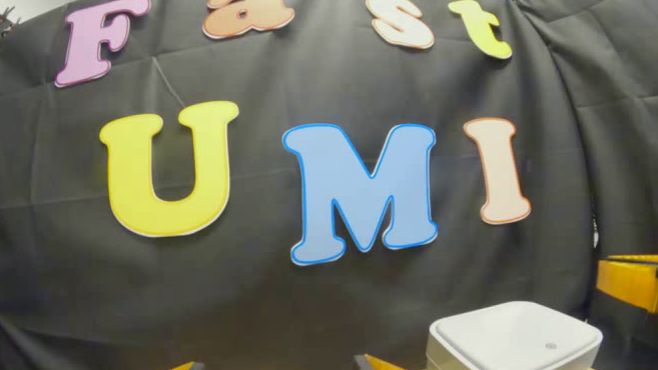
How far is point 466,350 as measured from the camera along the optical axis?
0.40 m

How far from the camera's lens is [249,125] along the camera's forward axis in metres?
0.62

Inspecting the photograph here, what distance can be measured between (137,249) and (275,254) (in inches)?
11.31

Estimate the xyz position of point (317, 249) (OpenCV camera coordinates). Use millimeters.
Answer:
(-19, 139, 600)

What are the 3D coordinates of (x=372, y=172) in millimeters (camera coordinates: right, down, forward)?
(87, -29, 642)

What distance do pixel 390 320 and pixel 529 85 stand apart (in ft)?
2.38

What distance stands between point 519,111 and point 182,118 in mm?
798

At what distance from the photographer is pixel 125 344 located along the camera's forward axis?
528mm

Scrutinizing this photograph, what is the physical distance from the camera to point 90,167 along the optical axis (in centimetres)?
55.3

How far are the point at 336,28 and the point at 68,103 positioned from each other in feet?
2.18

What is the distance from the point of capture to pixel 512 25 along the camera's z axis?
0.66 metres

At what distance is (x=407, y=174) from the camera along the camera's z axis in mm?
647

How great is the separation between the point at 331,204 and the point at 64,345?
772 millimetres

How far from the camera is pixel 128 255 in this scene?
548mm

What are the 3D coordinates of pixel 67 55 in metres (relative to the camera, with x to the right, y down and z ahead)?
(-0.643, -0.413, 0.562)

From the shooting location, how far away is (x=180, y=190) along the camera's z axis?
0.58m

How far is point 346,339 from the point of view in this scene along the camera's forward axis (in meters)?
0.60

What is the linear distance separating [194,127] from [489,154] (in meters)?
0.65
